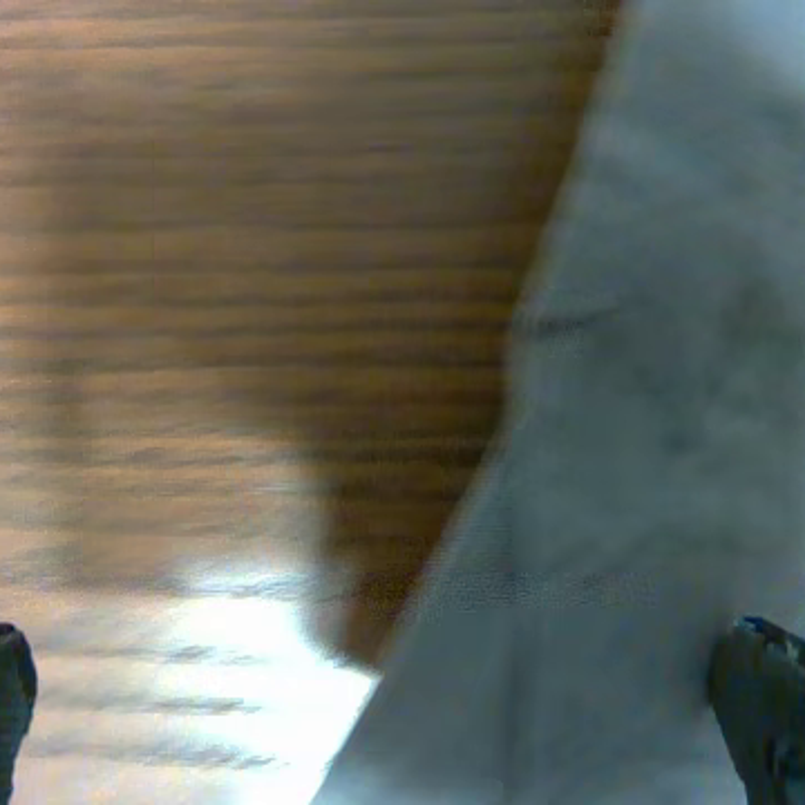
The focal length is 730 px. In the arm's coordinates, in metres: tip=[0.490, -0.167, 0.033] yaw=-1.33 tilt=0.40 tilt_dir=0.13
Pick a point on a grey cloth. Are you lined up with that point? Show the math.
Grey cloth: pixel (788, 455)
Spot straight below the gripper: (361, 578)
Offset right in the picture ~ 0.075 m
Offset up in the picture ~ 0.024 m
Picture right, in the arm's axes = (cos(yaw), sin(yaw)) = (cos(-1.33), sin(-1.33)) = (0.238, -0.971)
Picture up, in the arm's axes = (-sin(yaw), cos(yaw)) = (0.971, 0.238)
Move = offset right * picture right + offset up * picture up = 0.075 * (0.238, -0.971) + 0.024 * (0.971, 0.238) = (0.041, -0.067) m
Target = tip + move = (0.490, -0.167) + (0.041, -0.067) = (0.531, -0.234) m
Length of the move = sqrt(0.041**2 + (-0.067)**2) = 0.079 m
Lined up (within 0.02 m)? 0.079 >= 0.02, so no
